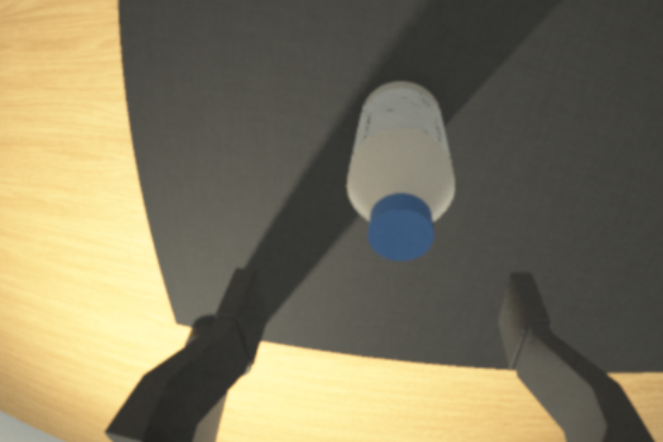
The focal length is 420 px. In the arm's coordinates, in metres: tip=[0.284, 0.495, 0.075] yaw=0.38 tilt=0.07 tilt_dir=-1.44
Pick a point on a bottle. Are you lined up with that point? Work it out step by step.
Bottle: at (400, 169)
Where the gripper would land: (387, 218)
Offset right in the picture ≈ 0.005 m
Offset up in the picture ≈ 0.010 m
Picture right, in the arm's axes = (cos(yaw), sin(yaw)) = (cos(0.38), sin(0.38)) = (0.929, 0.371)
Picture up, in the arm's axes = (-sin(yaw), cos(yaw)) = (-0.371, 0.929)
Move = offset right * picture right + offset up * picture up = 0.005 * (0.929, 0.371) + 0.010 * (-0.371, 0.929) = (0.001, 0.011) m
Goal = tip + move = (0.284, 0.495) + (0.001, 0.011) = (0.285, 0.506) m
Length of the move = sqrt(0.001^2 + 0.011^2) = 0.011 m
Lined up (within 0.02 m)? 0.011 < 0.02, so yes
